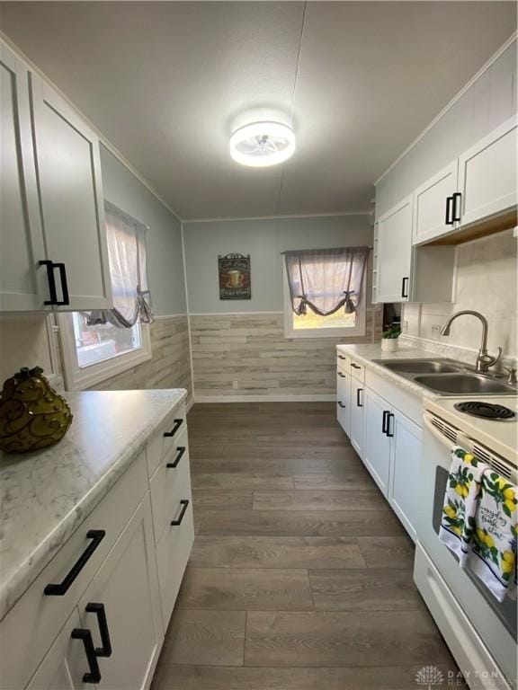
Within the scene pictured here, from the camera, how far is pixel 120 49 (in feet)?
4.40

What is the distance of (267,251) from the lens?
12.6 feet

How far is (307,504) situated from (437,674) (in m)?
0.97

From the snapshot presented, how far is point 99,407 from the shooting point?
123cm

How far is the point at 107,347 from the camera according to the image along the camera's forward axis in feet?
7.03

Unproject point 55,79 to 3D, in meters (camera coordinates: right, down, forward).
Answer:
(-1.07, -1.40, 1.50)

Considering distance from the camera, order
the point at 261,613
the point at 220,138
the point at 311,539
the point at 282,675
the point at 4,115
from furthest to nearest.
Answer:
the point at 220,138
the point at 311,539
the point at 261,613
the point at 282,675
the point at 4,115

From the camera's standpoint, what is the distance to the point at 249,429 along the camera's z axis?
316cm

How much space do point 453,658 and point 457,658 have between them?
3.3 inches

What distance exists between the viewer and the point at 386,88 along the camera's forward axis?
1.62 metres

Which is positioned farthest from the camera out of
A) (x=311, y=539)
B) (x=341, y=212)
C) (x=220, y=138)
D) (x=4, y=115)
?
(x=341, y=212)

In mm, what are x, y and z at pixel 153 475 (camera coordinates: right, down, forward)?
(-392, 485, 1054)

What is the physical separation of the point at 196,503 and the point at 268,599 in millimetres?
819

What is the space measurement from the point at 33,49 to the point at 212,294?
272cm

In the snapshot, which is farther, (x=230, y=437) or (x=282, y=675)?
(x=230, y=437)

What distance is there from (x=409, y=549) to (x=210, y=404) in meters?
2.87

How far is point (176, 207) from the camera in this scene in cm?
337

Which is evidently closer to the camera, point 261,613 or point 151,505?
point 151,505

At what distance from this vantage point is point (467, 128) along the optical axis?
164 centimetres

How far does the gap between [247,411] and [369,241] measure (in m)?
2.77

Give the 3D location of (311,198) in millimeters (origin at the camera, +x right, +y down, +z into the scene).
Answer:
(601, -1678, 3246)

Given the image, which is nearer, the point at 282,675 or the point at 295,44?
the point at 282,675

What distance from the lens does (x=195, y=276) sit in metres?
3.93
